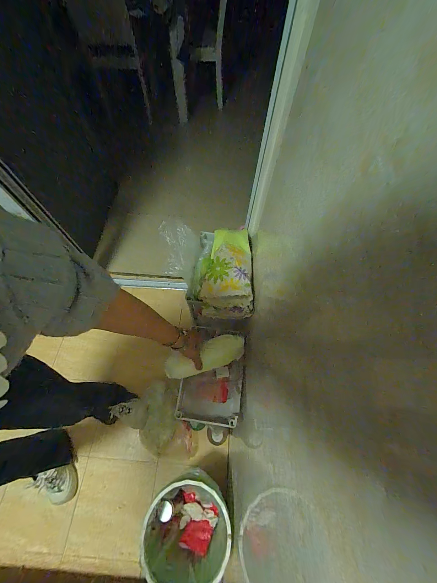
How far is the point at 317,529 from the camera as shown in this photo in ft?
2.338

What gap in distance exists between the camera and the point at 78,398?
3.058 ft

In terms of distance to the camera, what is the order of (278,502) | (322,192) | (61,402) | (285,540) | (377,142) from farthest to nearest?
1. (61,402)
2. (278,502)
3. (285,540)
4. (322,192)
5. (377,142)

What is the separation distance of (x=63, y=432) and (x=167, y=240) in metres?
0.937

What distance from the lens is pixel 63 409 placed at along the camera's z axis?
2.927 feet

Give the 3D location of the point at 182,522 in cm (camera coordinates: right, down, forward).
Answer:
(-12.9, 82.3, 79.0)

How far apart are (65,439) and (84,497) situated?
0.760 feet

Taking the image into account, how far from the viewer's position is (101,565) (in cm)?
81.8

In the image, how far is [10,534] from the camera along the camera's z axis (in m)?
0.836

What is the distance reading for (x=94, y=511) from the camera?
33.97 inches

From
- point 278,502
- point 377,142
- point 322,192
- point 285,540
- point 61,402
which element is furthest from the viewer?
point 61,402

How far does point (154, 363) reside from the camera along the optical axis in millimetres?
1036

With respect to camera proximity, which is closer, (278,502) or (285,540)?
(285,540)

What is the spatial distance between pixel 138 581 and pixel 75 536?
28.5cm

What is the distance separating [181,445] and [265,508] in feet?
1.283

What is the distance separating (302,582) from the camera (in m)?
0.631

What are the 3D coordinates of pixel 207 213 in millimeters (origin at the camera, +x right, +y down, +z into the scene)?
(-35, -245, 695)

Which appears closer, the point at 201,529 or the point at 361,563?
the point at 361,563

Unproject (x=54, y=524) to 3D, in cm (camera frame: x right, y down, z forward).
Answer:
(-62.9, 89.6, 84.9)

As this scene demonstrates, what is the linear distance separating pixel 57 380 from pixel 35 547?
1.977ft

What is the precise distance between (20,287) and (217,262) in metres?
0.495

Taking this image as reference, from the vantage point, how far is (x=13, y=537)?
0.836 m

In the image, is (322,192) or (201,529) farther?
(201,529)
